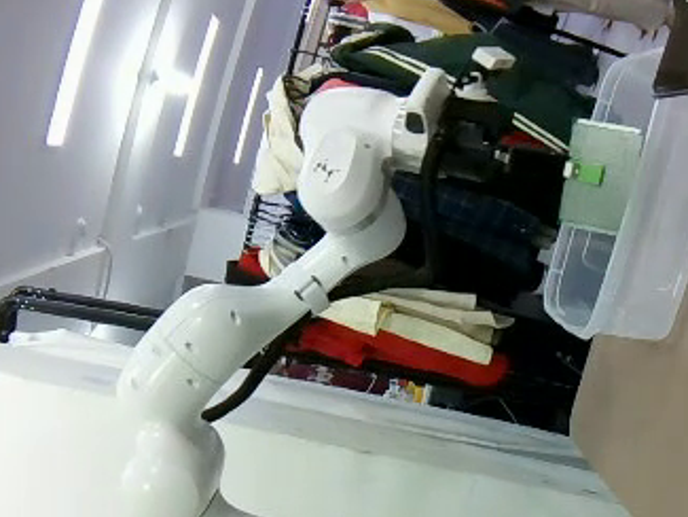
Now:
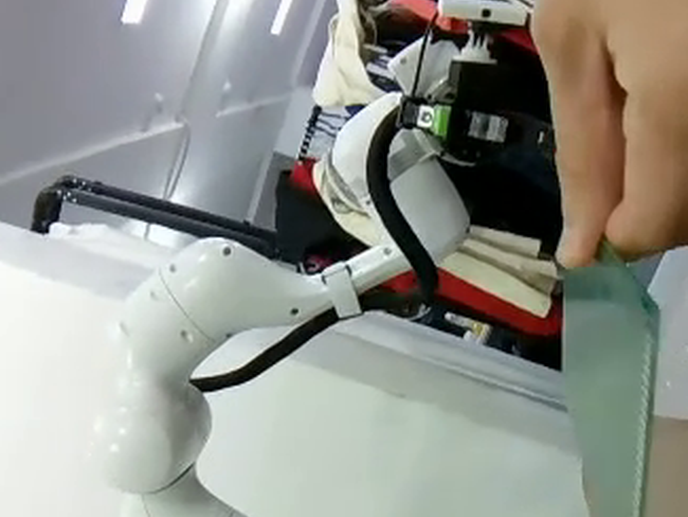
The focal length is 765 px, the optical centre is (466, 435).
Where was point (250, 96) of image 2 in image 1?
[161, 219]
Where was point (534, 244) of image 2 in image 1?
[469, 298]
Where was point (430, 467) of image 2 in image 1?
[403, 516]
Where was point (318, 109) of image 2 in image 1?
[258, 198]
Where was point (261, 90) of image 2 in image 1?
[170, 212]
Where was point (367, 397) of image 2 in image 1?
[336, 456]
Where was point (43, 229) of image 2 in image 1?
[3, 339]
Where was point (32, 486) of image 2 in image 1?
out of view
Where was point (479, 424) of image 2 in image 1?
[443, 468]
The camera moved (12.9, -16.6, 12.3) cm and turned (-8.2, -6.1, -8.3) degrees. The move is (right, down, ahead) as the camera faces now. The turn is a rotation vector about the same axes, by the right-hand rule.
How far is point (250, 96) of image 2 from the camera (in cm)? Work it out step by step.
Same point in image 1: (161, 219)
Lens distortion: too large to triangulate
Estimated depth: about 454.2 cm
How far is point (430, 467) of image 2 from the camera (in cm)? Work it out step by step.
Same point in image 1: (403, 516)
Lens distortion: small
Without the rotation = (403, 516) rotated by (8.2, 6.1, 8.3) degrees = (482, 402)
Parallax in y = 402 - 467 = -65 px
Pixels from centre = 402 - 435 = -33 px
Depth = (focal length * move down - pixels from centre * move ahead) / parallax = (765 * (-16.6) - (-33) * 12.3) / (-65) = (-12699 - (-405.9)) / (-65) = -12293.1 / (-65) = 189.1 cm
